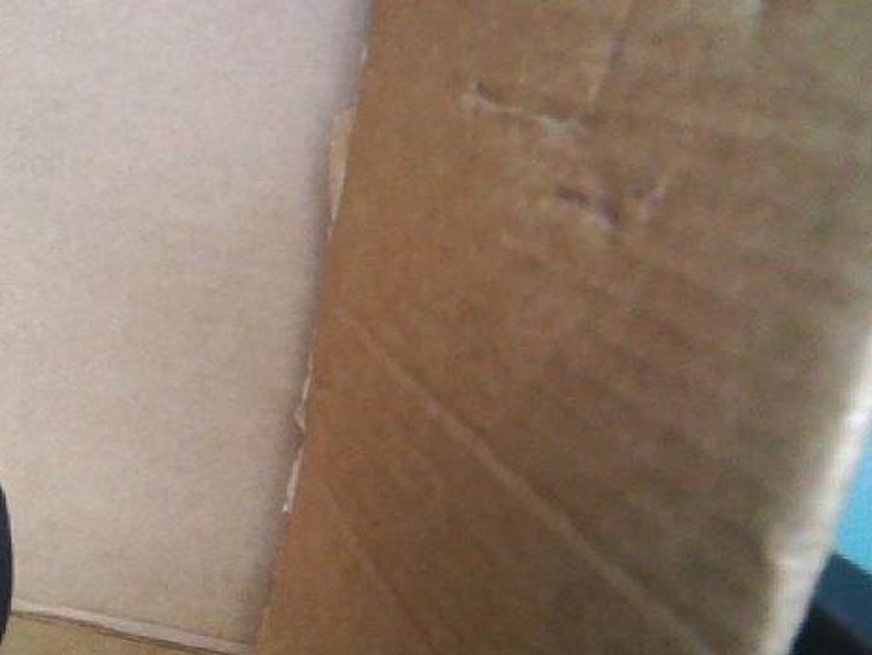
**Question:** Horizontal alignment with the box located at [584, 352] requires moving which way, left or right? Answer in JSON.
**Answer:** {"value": "right"}

